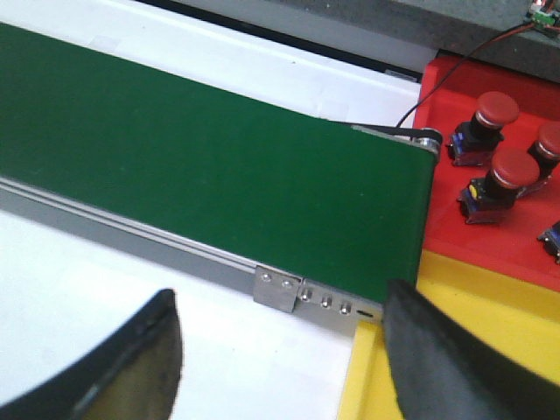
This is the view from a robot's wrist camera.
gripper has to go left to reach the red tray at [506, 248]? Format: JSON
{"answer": false}
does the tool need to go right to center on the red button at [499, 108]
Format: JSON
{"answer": true}
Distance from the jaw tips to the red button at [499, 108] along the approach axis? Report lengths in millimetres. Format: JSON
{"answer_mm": 294}
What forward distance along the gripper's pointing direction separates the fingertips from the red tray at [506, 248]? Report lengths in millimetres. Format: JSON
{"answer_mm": 260}
